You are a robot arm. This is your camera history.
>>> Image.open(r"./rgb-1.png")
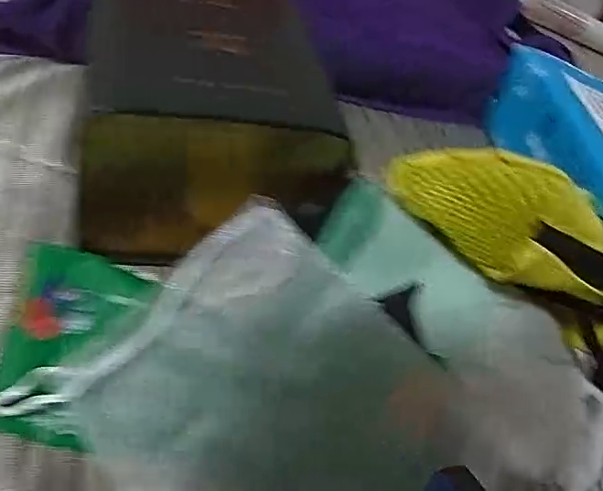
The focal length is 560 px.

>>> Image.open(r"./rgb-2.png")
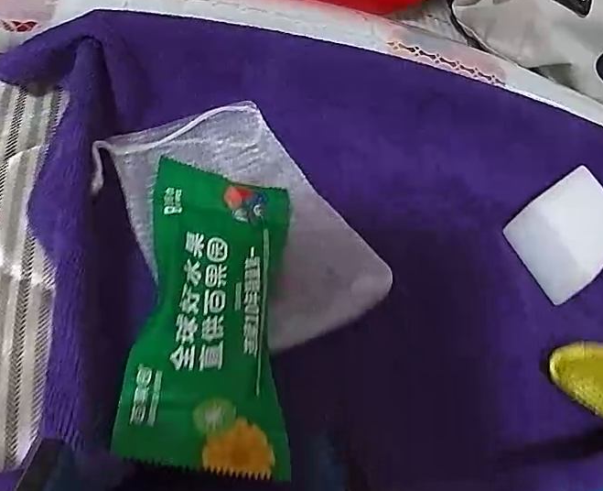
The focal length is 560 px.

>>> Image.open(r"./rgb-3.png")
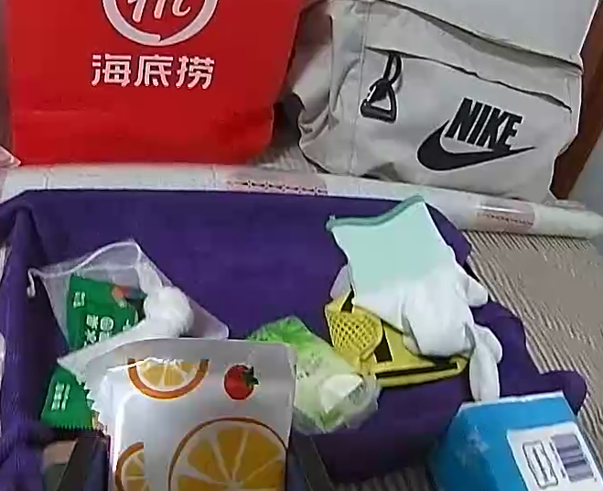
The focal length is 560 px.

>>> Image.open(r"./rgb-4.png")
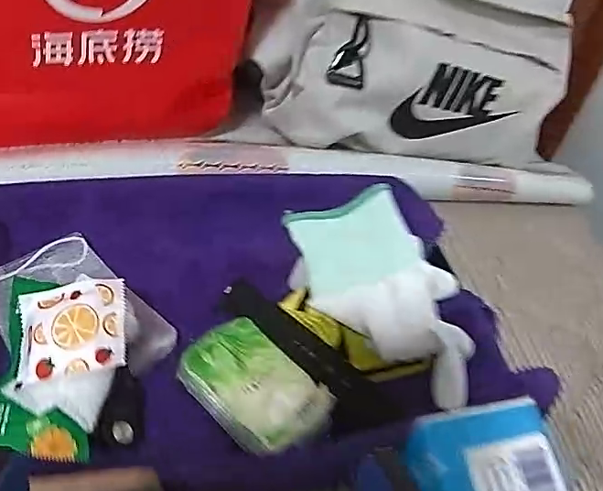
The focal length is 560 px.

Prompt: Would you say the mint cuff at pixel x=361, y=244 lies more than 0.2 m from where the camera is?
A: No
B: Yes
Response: B

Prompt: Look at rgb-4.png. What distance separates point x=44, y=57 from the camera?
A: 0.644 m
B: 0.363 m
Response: B

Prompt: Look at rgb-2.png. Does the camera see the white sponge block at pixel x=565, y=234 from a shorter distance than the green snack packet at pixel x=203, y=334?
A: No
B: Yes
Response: A

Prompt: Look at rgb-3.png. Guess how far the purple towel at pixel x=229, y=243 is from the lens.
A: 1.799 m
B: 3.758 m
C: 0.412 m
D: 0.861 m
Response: C

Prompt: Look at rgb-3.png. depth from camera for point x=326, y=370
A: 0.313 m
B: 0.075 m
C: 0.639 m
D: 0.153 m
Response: A

